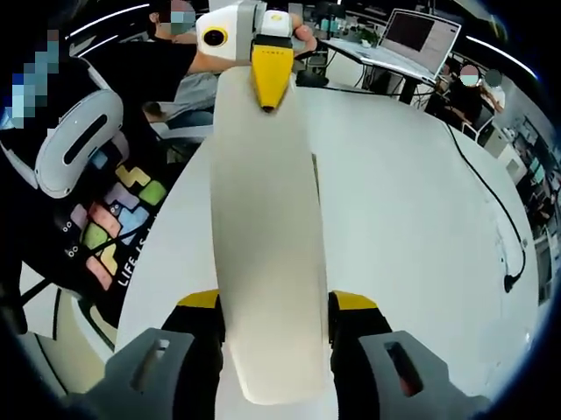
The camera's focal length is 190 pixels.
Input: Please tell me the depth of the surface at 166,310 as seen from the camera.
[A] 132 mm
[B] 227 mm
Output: [A]
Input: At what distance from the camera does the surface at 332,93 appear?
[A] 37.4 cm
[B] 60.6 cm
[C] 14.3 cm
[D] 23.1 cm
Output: [A]
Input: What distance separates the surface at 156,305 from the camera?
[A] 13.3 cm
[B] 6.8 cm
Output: [A]
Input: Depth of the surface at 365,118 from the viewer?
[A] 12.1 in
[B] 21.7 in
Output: [A]
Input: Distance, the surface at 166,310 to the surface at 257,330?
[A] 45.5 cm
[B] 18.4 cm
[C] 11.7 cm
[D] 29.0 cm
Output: [C]
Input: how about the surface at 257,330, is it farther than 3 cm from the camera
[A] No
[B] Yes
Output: [B]
